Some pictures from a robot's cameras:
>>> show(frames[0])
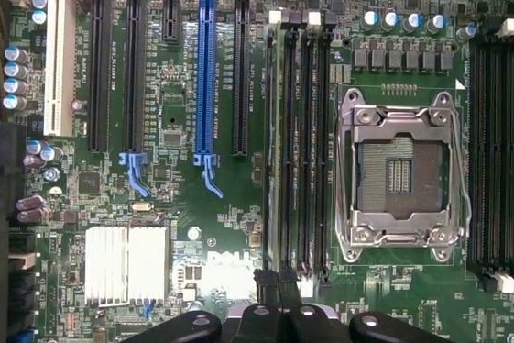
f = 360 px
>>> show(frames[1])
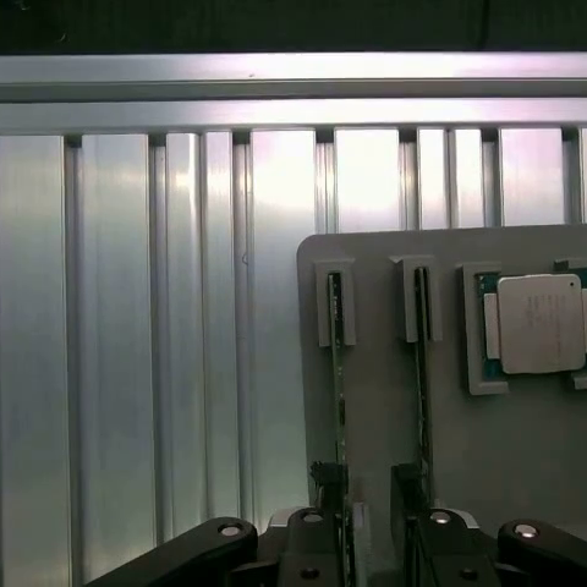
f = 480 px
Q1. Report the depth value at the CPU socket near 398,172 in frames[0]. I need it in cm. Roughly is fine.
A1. 22 cm.

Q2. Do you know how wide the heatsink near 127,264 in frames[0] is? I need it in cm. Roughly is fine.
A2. I'd say 4 cm.

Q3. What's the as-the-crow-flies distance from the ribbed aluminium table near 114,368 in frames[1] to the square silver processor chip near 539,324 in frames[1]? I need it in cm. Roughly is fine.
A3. Approximately 19 cm.

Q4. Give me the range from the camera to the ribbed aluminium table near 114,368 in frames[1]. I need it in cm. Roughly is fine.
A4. I'd say 22 cm.

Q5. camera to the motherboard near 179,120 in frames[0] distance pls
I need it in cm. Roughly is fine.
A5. It's roughly 21 cm from the lens.

